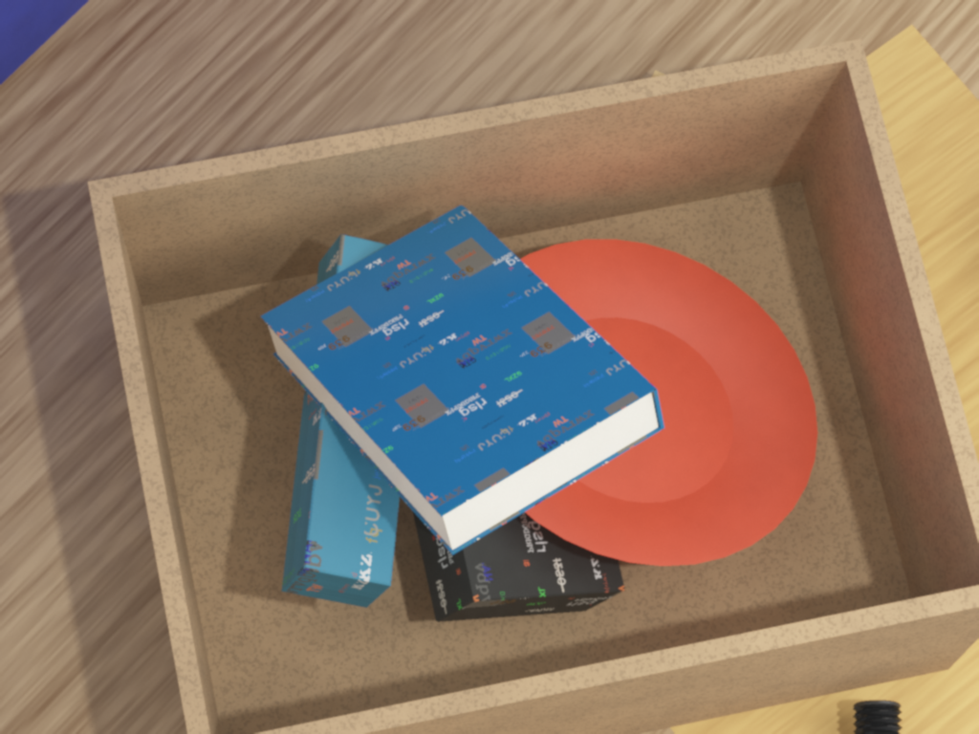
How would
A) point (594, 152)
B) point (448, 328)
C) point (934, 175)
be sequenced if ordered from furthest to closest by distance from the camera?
point (934, 175)
point (594, 152)
point (448, 328)

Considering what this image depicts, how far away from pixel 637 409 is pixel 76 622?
355mm

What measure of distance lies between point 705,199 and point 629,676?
35.5 centimetres

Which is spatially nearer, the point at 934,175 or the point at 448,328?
the point at 448,328

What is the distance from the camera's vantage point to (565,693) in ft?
4.221

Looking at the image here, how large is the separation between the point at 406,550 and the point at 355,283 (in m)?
0.171

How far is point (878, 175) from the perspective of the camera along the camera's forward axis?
1368 mm

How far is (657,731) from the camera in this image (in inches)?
57.11

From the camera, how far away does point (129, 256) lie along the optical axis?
1.435 meters

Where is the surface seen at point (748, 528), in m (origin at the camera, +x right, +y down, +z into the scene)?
(0.135, 0.085, 1.419)

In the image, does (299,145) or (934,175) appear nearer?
(299,145)

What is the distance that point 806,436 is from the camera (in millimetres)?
1459

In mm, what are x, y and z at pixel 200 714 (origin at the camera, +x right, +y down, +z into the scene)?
(-136, 163, 1275)

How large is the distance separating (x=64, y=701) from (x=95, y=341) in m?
0.202

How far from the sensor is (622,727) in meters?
1.419

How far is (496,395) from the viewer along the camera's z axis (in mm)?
1307

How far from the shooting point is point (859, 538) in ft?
4.866

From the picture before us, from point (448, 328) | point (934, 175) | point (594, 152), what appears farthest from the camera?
point (934, 175)

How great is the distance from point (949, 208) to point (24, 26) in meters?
0.534

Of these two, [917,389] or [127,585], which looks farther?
[127,585]

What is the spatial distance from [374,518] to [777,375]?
0.261m

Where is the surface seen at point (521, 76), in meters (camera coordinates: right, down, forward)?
(0.018, -0.167, 1.564)

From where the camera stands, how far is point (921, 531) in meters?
1.423
